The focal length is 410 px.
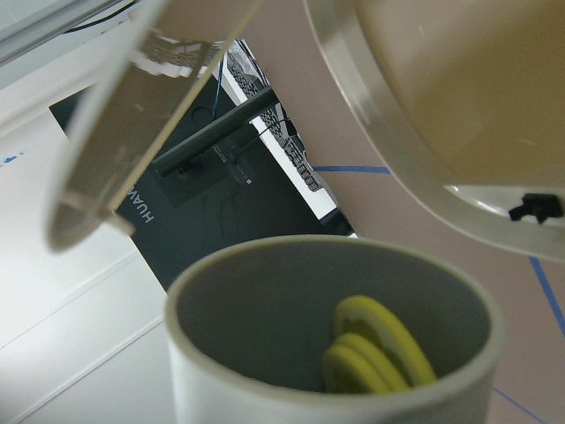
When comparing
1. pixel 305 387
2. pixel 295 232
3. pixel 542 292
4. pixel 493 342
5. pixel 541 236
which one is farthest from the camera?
pixel 295 232

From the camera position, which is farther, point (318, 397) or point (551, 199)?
point (551, 199)

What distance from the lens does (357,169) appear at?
1.874 feet

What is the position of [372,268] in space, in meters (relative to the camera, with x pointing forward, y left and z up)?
(0.136, -0.030, -0.019)

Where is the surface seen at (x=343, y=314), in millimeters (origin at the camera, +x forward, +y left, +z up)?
(128, -19, -33)

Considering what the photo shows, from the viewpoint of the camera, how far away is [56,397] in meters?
2.358

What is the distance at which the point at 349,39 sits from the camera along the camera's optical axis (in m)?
0.160

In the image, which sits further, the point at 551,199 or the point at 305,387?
the point at 305,387

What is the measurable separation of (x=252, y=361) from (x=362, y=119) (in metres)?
0.104

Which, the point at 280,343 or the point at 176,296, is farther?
the point at 280,343

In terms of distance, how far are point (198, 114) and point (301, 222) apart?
0.303 meters

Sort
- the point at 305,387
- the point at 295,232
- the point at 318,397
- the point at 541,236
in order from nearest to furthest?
the point at 318,397 < the point at 541,236 < the point at 305,387 < the point at 295,232

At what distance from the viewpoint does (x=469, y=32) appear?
186 millimetres

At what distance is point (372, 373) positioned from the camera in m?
0.103

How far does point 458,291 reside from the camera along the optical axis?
12.1cm

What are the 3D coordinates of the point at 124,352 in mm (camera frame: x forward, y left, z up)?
(2465, 959, -859)

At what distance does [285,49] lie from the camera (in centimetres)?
53.9

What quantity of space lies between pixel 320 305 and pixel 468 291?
1.89 inches

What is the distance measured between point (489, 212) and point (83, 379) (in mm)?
2760

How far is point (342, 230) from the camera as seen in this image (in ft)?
2.930

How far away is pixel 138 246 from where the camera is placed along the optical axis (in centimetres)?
75.1

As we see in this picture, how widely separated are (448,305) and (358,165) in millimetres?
450

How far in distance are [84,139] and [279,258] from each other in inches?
2.85
